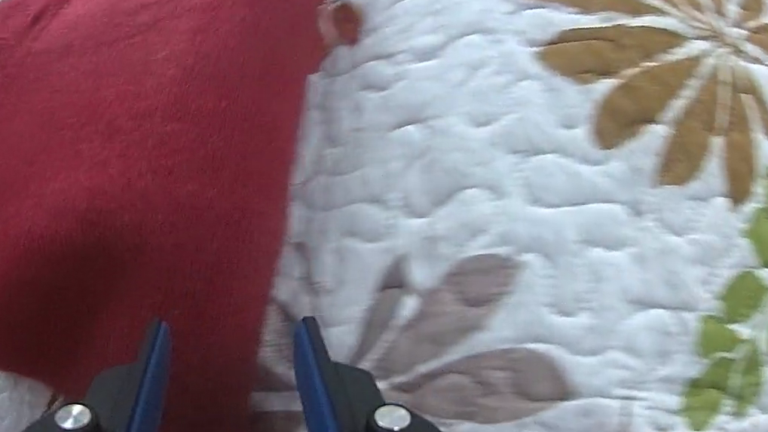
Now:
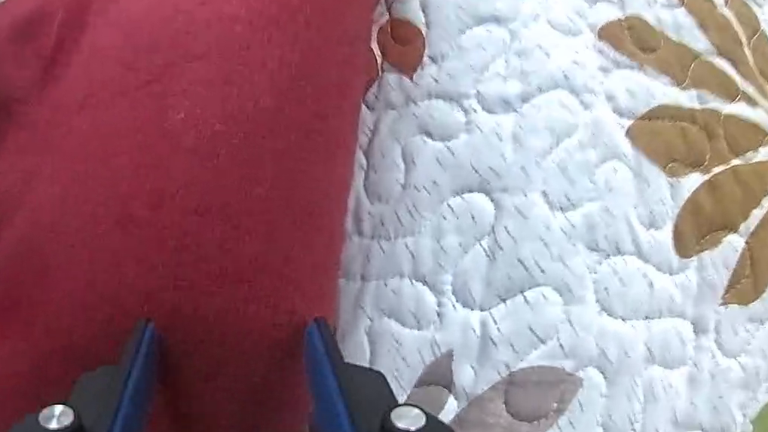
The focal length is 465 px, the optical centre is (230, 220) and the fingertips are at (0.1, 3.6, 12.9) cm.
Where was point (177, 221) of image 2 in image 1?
[142, 181]
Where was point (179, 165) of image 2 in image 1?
[144, 135]
